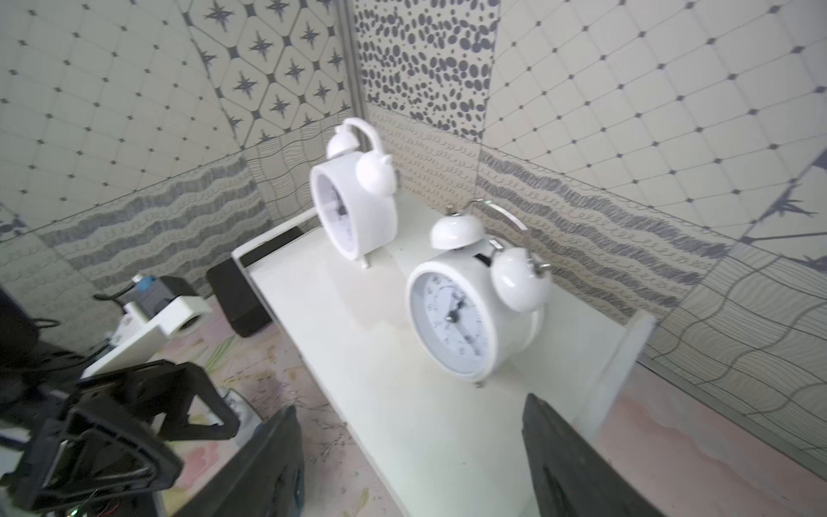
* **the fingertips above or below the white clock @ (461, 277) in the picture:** Below.
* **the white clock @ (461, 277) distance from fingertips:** 7.9 centimetres.
